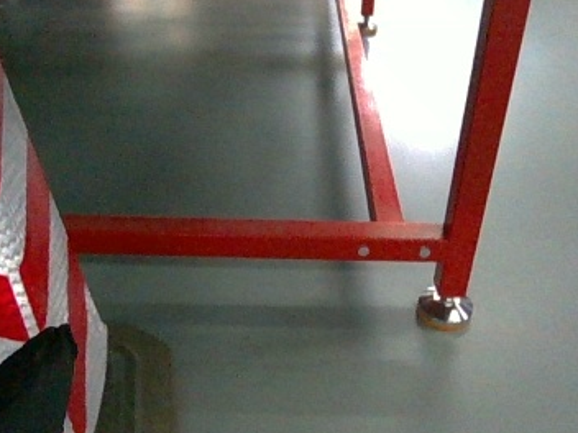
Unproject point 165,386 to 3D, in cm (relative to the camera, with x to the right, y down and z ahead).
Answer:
(-15.1, 20.6, 80.1)

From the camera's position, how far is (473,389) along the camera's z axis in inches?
33.13

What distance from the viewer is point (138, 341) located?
2.797 feet

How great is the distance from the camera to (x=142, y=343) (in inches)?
33.63

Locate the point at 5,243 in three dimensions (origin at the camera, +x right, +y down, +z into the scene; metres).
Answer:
(-0.227, 0.022, 0.522)

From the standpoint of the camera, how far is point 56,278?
628 mm

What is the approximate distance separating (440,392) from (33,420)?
80.9 centimetres

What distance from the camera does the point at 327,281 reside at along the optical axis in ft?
3.340

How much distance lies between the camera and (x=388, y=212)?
928mm

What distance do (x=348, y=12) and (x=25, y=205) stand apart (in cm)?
131.7

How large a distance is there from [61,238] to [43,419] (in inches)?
23.81

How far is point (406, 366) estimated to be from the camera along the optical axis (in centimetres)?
87.3

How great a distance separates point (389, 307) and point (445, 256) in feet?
0.442

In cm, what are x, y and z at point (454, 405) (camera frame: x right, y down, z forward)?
(20.2, 23.3, 81.9)

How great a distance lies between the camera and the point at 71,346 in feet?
0.349

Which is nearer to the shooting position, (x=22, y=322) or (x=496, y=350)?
(x=22, y=322)

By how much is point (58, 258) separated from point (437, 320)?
53.0 centimetres

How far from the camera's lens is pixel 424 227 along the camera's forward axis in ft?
2.923

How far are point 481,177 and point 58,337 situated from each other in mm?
767
